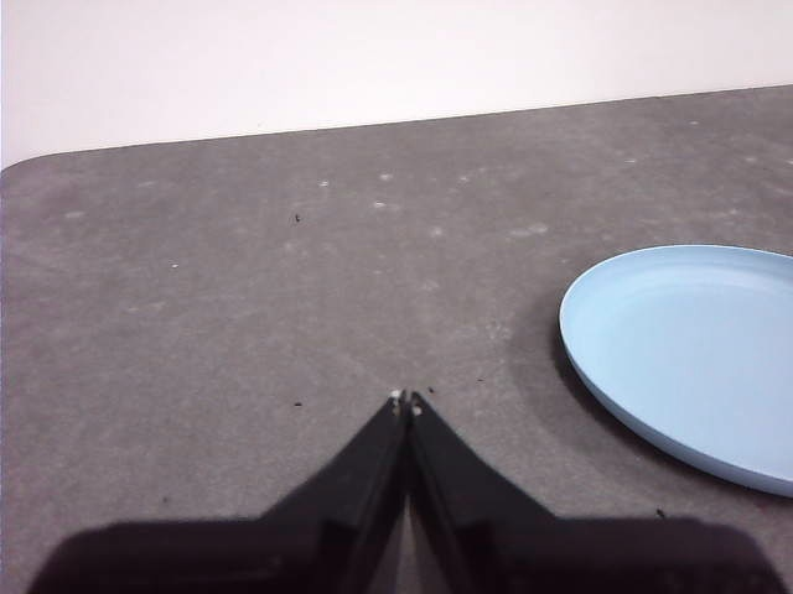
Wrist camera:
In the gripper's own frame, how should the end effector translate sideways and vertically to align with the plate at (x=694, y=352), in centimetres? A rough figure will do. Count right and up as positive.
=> [16, -7]
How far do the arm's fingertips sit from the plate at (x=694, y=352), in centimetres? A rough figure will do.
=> 25
